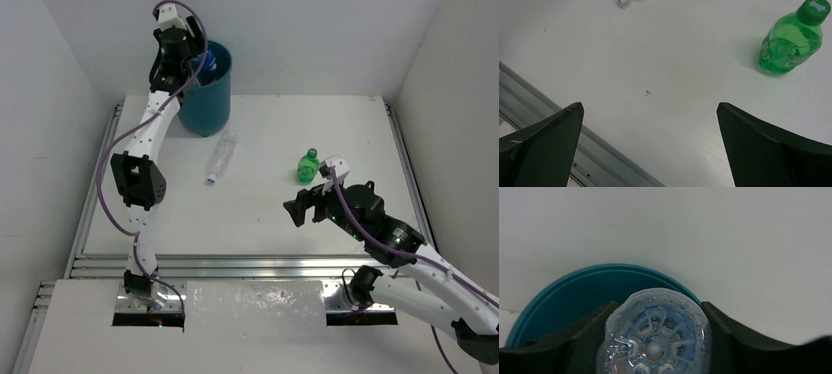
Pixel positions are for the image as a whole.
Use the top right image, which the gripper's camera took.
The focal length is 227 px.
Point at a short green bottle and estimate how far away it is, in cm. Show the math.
Position in the image: (792, 39)
Opposite edges: (780, 18), (812, 55)
Size in the image = √((812 − 780)² + (55 − 18)²) = 49 px
Physical size ≈ 6.6 cm
Depth = focal length × physical size ÷ size in the image = 227 × 6.6 ÷ 49 = 30.6 cm
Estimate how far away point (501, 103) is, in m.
0.476
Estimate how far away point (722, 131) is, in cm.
13.9
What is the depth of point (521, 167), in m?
0.080
